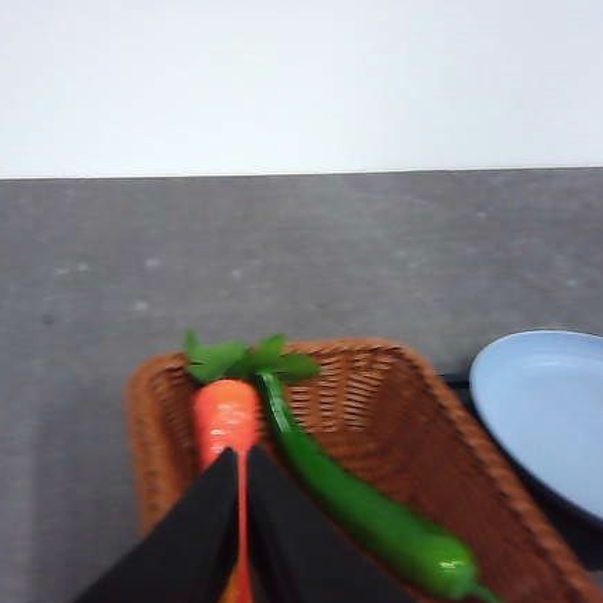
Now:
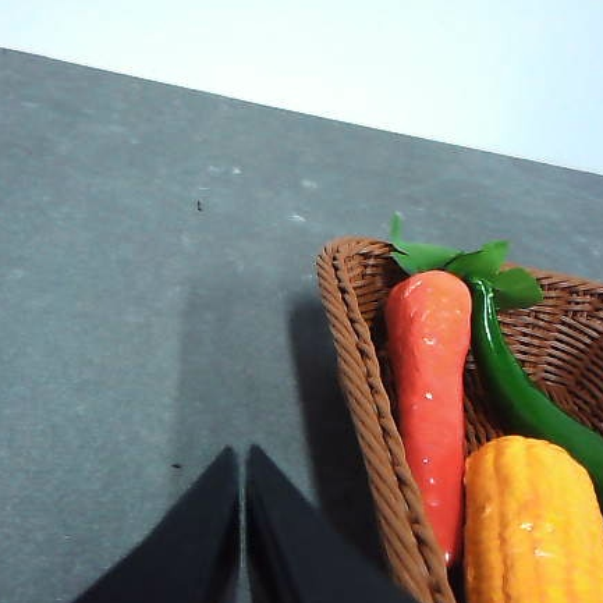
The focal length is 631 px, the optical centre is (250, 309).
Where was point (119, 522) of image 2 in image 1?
out of view
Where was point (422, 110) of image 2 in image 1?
[256, 151]
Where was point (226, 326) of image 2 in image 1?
[74, 448]
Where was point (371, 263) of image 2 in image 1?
[176, 375]
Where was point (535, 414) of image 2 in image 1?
[320, 477]
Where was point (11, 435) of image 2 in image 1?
out of view
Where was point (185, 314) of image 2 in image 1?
[37, 445]
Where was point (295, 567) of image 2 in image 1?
on the gripper
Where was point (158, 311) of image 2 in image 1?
[12, 450]
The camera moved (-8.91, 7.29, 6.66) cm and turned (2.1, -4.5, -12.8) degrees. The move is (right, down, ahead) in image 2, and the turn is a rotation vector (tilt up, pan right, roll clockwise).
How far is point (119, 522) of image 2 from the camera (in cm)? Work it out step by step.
Same point in image 1: out of view, so can't triangulate
Depth by eye ≈ 24.2 cm
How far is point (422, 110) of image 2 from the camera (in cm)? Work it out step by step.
Same point in image 1: (256, 151)
Lens distortion: small
With the camera's turn undone = (256, 151) rotated by (-2.1, 4.5, 12.8) degrees = (337, 185)
Disparity in x = 337 - 422 = -85 px
Pixels from centre = 337 - 250 = 87 px
Depth = (focal length × move right - pixels from centre × move ahead) / disparity = (631 × (-8.91) - 87 × 6.66) / (-85) = (-5622.21 - 579.42) / (-85) = -6201.63 / (-85) = 73.0 cm
